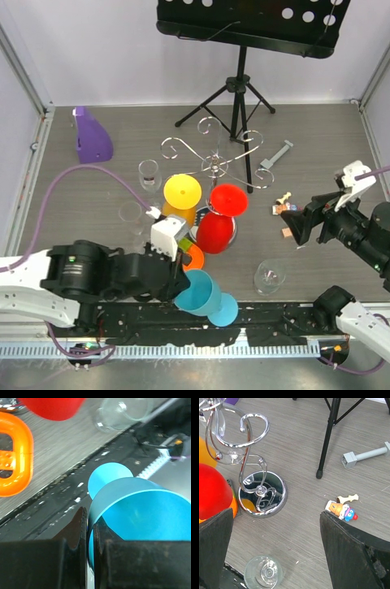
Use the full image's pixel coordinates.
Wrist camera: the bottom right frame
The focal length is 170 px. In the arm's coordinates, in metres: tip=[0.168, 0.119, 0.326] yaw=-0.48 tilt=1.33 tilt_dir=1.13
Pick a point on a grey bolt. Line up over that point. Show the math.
Grey bolt: pixel (367, 455)
Spot straight below the gripper: (296, 554)
Error right in the picture ≈ 0.218 m
Error up in the picture ≈ 0.264 m
Picture right, in the arm's axes = (cos(yaw), sin(yaw)) = (cos(-0.48), sin(-0.48)) = (0.887, -0.462)
Picture up, in the arm's axes = (-sin(yaw), cos(yaw)) = (0.462, 0.887)
Move = error right × picture right + error up × picture up = 0.218 × (0.887, -0.462) + 0.264 × (0.462, 0.887) = (0.315, 0.133) m
Goal = tip + move = (0.168, 0.119) + (0.315, 0.133) = (0.483, 0.252) m
Length of the move = √(0.315² + 0.133²) = 0.342 m
Lined up to begin with (within 0.02 m)? 0.342 ≥ 0.02, so no
